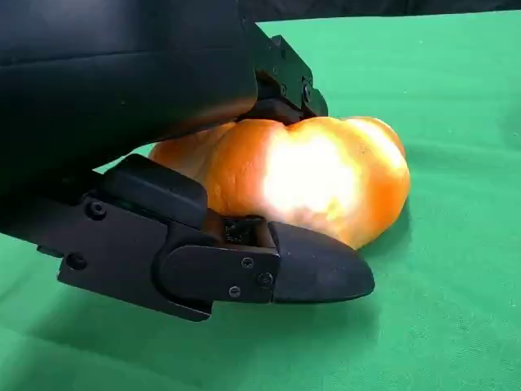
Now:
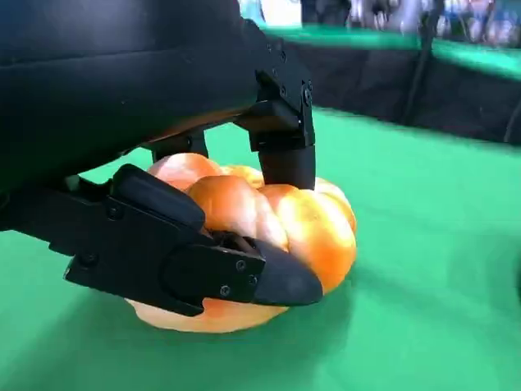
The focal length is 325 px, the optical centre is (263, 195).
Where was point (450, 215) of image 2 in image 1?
[497, 82]
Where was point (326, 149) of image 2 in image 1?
[341, 50]
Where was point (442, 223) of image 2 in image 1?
[490, 91]
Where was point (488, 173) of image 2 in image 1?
out of view
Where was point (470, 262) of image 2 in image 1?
out of view
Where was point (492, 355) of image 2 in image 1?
out of view
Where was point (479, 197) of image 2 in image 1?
out of view
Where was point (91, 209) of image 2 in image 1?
on the gripper
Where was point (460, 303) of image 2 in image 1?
out of view
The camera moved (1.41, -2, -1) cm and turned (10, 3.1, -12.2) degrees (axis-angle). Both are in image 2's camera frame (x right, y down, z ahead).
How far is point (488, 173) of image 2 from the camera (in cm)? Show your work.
Match in image 1: out of view, so can't triangulate
Depth by eye ≈ 33.1 cm
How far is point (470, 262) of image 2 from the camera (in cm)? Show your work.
Match in image 1: out of view, so can't triangulate
Depth by eye ≈ 19.5 cm
